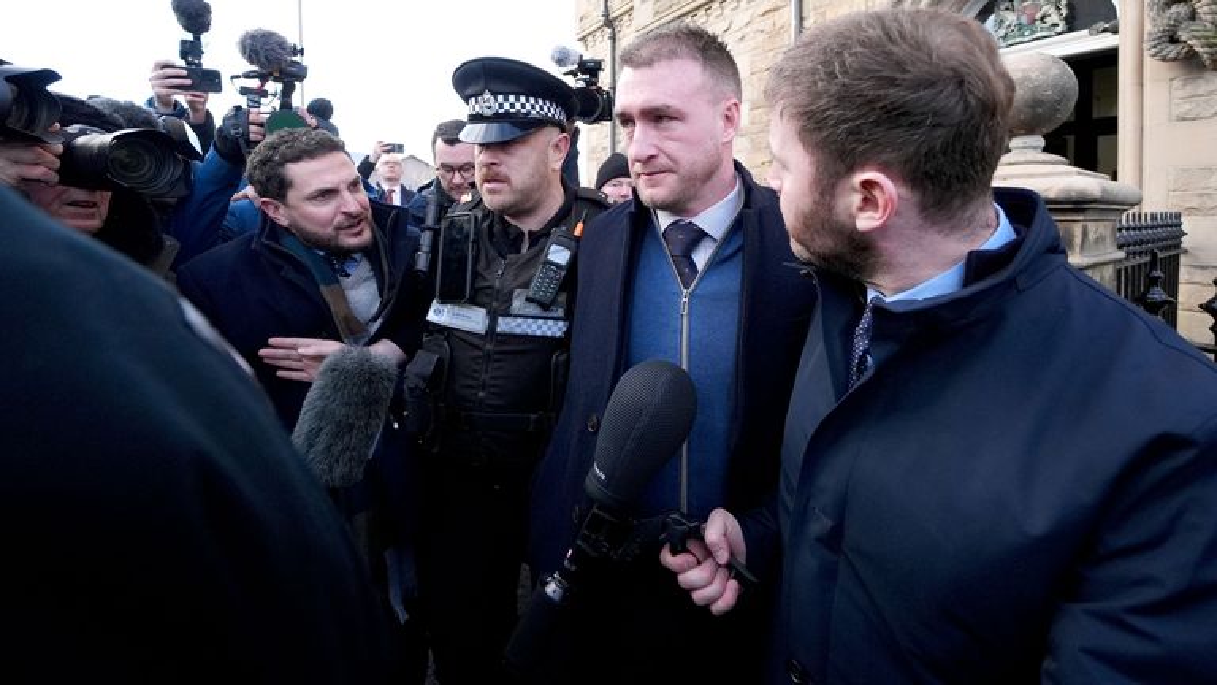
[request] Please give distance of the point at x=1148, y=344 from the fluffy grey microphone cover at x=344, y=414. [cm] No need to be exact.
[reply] 102cm
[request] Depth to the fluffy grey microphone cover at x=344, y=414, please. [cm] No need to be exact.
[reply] 141cm
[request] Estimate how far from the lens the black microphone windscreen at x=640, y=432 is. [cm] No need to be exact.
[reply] 114cm
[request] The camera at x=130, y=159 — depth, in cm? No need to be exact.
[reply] 148cm
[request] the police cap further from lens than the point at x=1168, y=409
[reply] Yes
